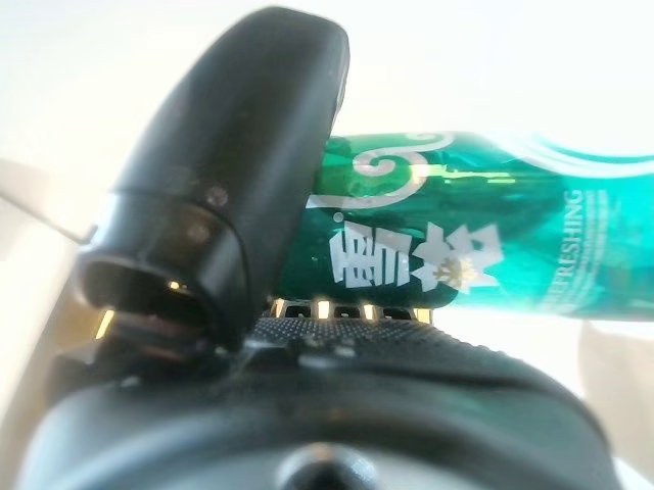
Find the can and give the pixel. (Use 'NOT_FOUND' if it's out of view.)
(460, 245)
